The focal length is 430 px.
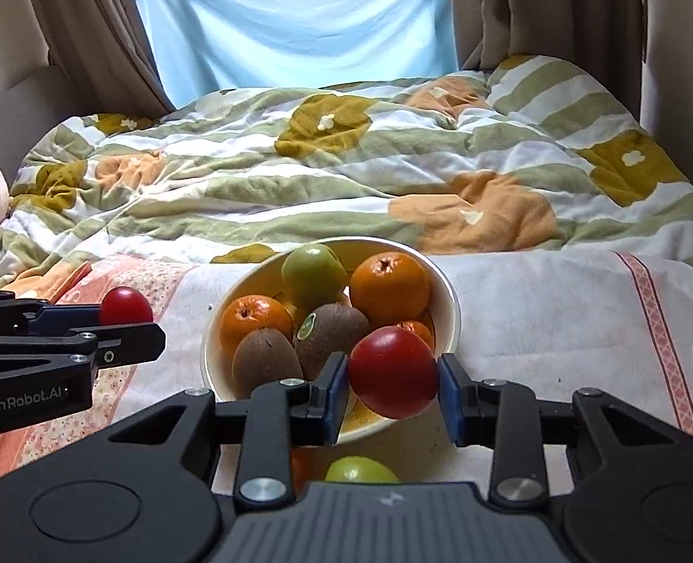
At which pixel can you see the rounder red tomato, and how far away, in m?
[393, 371], 0.132 m

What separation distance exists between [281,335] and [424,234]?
45.0 cm

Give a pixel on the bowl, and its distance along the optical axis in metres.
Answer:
(445,284), 0.332 metres

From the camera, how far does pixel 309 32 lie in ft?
4.558

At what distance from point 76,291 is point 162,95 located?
1339 millimetres

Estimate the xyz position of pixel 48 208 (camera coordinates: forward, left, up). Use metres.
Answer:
(1.004, 0.841, 0.188)

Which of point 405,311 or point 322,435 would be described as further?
point 405,311

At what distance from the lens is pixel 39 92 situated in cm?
126.0

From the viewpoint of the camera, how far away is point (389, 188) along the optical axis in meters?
0.842

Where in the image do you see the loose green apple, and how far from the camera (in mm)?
(361, 469), 228 mm

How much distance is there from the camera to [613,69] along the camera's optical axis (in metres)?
1.081

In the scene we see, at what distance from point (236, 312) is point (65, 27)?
171.4cm

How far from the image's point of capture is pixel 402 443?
281 millimetres

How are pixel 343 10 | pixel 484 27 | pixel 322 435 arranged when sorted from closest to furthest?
pixel 322 435, pixel 484 27, pixel 343 10

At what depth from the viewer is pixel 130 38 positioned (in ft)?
4.324

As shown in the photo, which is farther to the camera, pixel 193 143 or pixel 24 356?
pixel 193 143

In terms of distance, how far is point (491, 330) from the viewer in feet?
1.094

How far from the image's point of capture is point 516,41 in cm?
101.7

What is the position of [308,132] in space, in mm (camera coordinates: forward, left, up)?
(1023, 98, 362)

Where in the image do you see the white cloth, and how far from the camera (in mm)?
(559,309), 331 mm

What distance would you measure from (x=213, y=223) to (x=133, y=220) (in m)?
0.252
